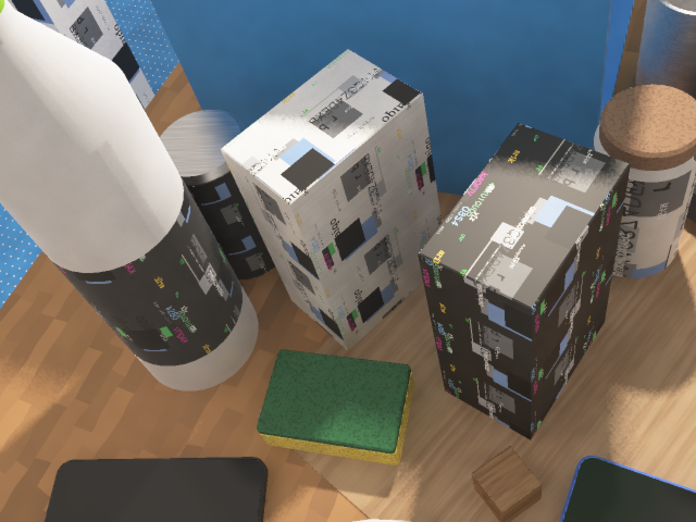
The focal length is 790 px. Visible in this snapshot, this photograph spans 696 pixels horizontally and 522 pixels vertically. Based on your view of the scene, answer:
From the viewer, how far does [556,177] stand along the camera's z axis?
0.397 meters

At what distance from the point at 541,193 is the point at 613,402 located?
173mm

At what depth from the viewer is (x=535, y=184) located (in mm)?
397

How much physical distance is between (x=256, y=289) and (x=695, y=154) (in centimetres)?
31.2

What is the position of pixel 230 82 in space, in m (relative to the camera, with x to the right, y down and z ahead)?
(-0.087, -0.132, 0.582)

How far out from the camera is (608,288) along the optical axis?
48.6cm

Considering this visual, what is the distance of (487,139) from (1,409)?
0.400 metres

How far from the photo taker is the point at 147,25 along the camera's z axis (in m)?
1.894

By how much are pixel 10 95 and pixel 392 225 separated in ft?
0.774

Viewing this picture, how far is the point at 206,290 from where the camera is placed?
0.486 meters

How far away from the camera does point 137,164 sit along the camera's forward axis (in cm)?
39.6

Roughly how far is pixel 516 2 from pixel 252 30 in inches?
7.08

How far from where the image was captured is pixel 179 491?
0.507 metres

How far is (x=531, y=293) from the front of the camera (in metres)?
0.363

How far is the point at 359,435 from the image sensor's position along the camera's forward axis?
48.4 cm

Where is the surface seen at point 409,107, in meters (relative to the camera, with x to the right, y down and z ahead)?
(0.034, -0.085, 0.437)

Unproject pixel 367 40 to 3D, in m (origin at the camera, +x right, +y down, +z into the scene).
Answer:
(0.012, -0.140, 0.503)
